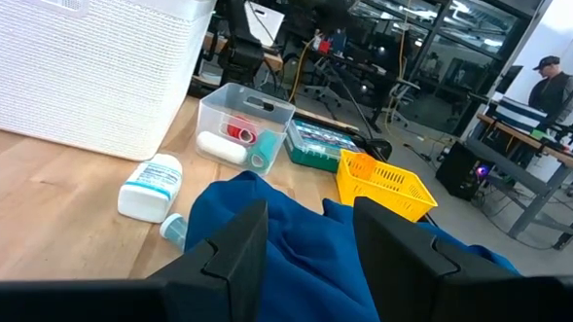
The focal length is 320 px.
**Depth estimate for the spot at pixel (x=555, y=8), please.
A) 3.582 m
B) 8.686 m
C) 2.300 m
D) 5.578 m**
A

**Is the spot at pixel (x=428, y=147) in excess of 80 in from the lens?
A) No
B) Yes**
B

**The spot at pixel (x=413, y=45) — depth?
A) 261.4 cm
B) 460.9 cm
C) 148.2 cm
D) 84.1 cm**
B

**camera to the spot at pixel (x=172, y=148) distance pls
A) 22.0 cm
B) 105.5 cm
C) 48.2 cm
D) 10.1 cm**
C

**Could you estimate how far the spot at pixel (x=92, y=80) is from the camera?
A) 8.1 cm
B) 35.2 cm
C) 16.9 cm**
B

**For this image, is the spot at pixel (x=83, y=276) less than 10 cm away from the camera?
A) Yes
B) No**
B

